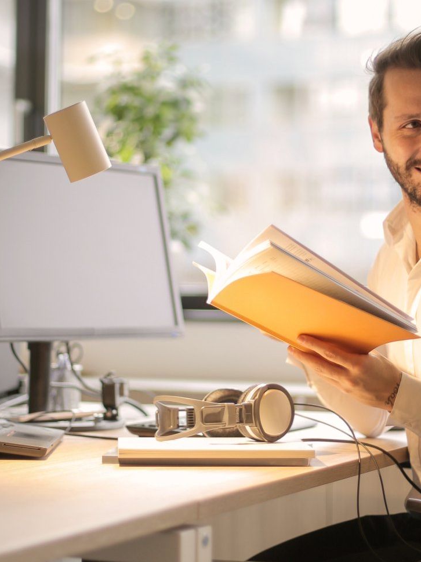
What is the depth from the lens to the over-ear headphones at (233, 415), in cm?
139.2
